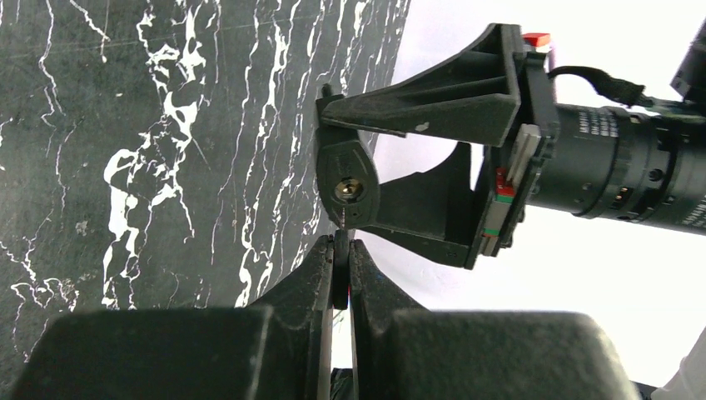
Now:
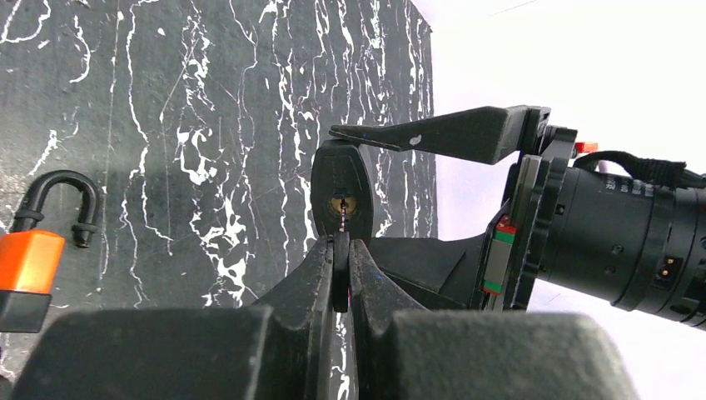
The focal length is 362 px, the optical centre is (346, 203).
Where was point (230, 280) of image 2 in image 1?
[176, 124]
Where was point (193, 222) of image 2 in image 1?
[142, 25]
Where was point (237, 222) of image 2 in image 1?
[197, 51]
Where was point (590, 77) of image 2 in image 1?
[564, 30]
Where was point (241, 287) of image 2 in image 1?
[187, 138]
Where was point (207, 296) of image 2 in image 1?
[146, 135]
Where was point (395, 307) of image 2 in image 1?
on the gripper
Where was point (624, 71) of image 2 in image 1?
[594, 34]
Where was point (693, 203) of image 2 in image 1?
moved
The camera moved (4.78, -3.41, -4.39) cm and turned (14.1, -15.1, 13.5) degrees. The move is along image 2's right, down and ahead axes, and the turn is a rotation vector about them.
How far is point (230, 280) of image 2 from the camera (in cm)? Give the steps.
Same point in image 1: (176, 124)
Lens distortion: small
Corrected for the turn = (176, 124) rotated by (-14.1, 15.1, -13.5) degrees = (280, 244)
Disparity in x = 280 - 230 = 50 px
Pixels from centre = 280 - 346 = -66 px
Depth = (focal length * move right - pixels from centre * move ahead) / disparity = (362 * 4.78 - (-66) * (-4.39)) / 50 = (1730.36 - 289.74) / 50 = 1440.62 / 50 = 28.8 cm
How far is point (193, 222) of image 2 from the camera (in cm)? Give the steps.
Same point in image 1: (142, 25)
Lens distortion: small
Corrected for the turn = (142, 25) rotated by (-14.1, 15.1, -13.5) degrees = (243, 170)
Disparity in y = 170 - 222 = -52 px
Pixels from centre = 170 - 203 = -33 px
Depth = (focal length * move down - pixels from centre * move ahead) / disparity = (362 * (-3.41) - (-33) * (-4.39)) / (-52) = (-1234.42 - 144.87) / (-52) = -1379.29 / (-52) = 26.5 cm
